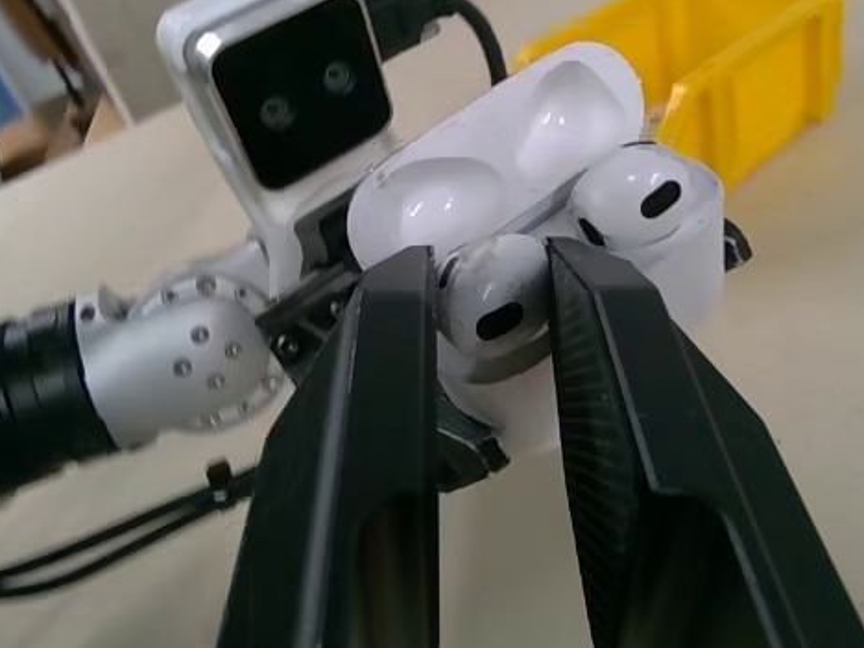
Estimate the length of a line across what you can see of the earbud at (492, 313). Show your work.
True size ~ 1.7 cm
Opposite edges: (492, 239), (492, 357)
Apparent size = 357 - 239 = 118 px
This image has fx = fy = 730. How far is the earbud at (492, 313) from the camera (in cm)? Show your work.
Distance from the camera = focal length * true size / apparent size = 730 * 1.7 / 118 = 10.5 cm
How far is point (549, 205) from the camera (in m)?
0.118
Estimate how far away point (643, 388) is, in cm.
6.6
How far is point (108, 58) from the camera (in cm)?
103.0
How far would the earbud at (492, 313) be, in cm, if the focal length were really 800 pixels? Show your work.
Distance from the camera = focal length * true size / apparent size = 800 * 1.7 / 118 = 11.5 cm
